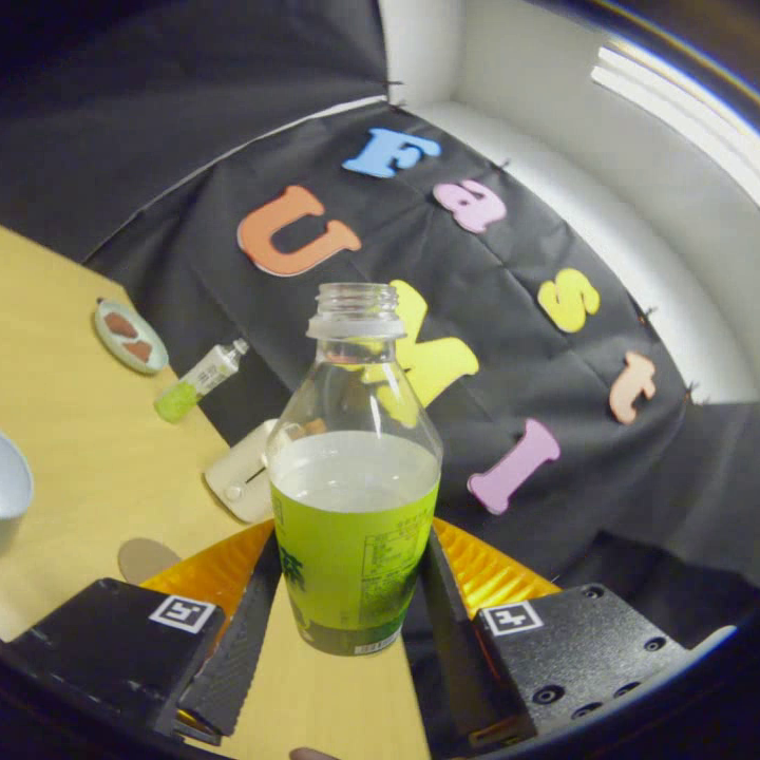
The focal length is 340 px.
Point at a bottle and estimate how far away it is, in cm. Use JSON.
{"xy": [355, 444], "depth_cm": 9.8}
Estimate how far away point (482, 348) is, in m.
0.819
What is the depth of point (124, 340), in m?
0.552
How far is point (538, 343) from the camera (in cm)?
80.9
